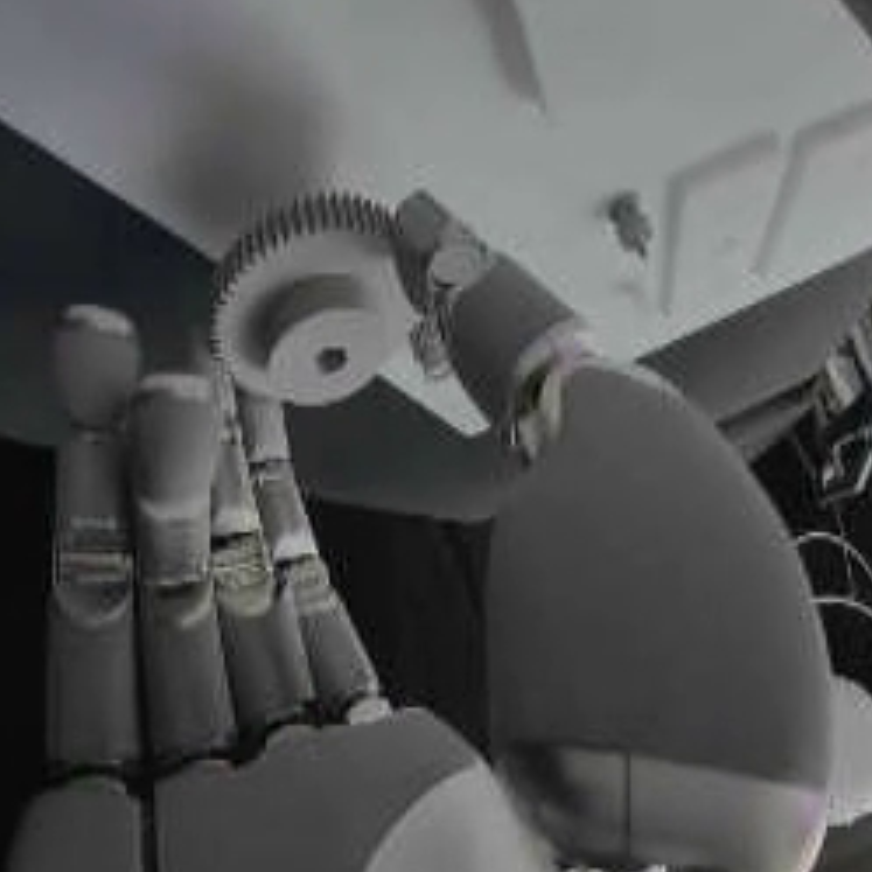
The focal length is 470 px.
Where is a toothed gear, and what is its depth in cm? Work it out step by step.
Pixel: (309, 302)
Edges: (284, 205), (331, 399)
Size in pixels = √((331 − 284)² + (399 − 205)²) = 200 px
Physical size ≈ 5.2 cm
Depth = focal length × physical size ÷ size in pixels = 470 × 5.2 ÷ 200 = 12.2 cm
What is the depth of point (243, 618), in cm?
9.7
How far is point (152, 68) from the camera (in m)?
0.091
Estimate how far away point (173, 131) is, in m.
0.109
